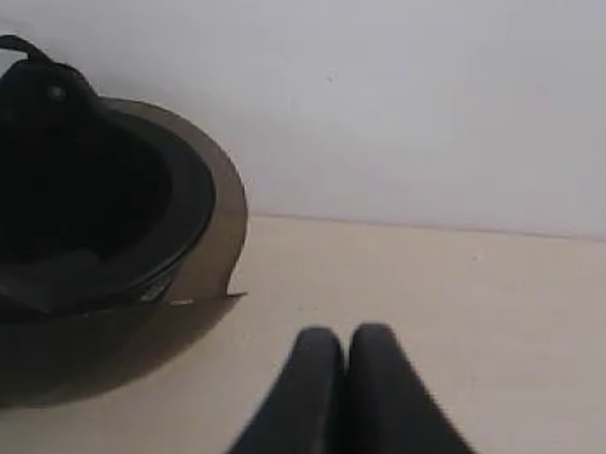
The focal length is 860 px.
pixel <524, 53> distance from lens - 0.577 m.
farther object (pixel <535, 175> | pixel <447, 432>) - Pixel <535, 175>.
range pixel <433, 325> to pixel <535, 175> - 0.146 m.
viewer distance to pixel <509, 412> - 0.532 m.
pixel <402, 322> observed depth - 0.592 m.
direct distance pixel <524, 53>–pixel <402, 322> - 0.203 m.
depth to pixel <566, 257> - 0.662 m.
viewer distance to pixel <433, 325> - 0.592 m.
